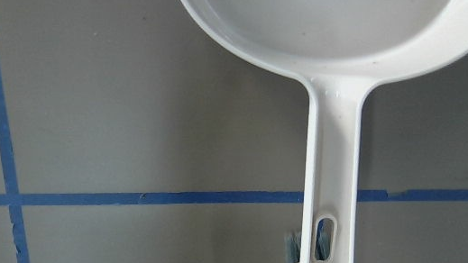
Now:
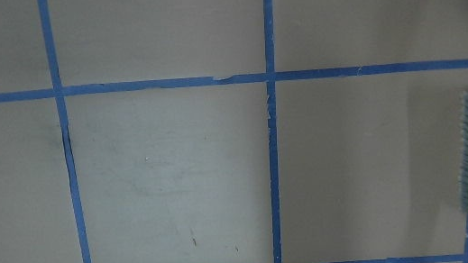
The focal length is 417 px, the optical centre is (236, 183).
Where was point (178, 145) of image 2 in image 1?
out of view
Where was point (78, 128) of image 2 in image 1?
out of view
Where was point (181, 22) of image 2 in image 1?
out of view
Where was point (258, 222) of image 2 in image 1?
out of view
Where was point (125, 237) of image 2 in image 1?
out of view
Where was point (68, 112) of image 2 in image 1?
out of view
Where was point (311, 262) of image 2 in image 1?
out of view
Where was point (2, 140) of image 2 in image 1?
out of view
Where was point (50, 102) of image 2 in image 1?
out of view
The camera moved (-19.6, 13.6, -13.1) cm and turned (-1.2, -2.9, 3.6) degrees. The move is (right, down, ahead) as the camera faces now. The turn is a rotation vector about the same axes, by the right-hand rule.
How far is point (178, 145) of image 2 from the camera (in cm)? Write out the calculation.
In image 1: out of view, so can't triangulate
Depth by eye ≈ 48.5 cm
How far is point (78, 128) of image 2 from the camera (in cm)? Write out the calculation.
In image 1: out of view, so can't triangulate
Depth by eye ≈ 48.1 cm
